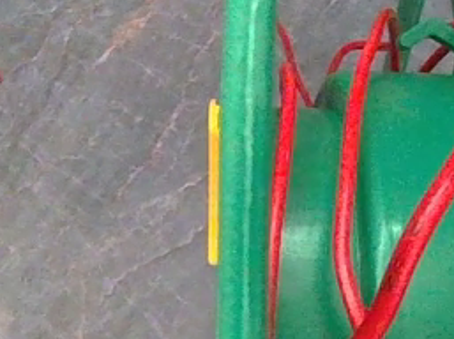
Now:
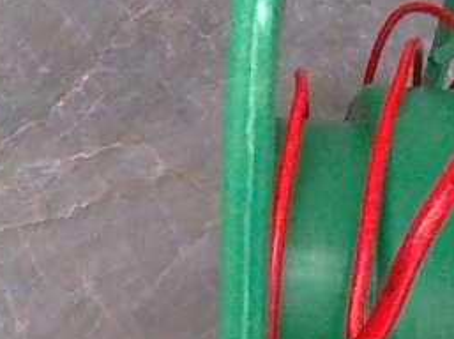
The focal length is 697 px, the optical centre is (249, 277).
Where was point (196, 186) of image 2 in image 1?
hidden
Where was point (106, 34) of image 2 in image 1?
[183, 71]
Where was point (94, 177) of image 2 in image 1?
[203, 201]
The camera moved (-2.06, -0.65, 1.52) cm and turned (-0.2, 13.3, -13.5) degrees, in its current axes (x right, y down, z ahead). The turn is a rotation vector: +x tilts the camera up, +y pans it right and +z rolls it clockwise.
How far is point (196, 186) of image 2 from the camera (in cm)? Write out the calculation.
Match in image 1: hidden, so can't triangulate
Depth by eye ≈ 31.1 cm
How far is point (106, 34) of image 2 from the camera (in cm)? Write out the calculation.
Match in image 1: (183, 71)
Lens distortion: small
Corrected for the turn = (183, 71) rotated by (0.2, -13.3, 13.5) degrees = (68, 30)
Parallax in x = 68 - 106 = -38 px
Pixels from centre = 68 - 249 = -181 px
Depth = (focal length * move right - pixels from centre * move ahead) / parallax = (697 * (-2.06) - (-181) * 1.52) / (-38) = (-1435.82 - (-275.12)) / (-38) = -1160.7 / (-38) = 30.5 cm
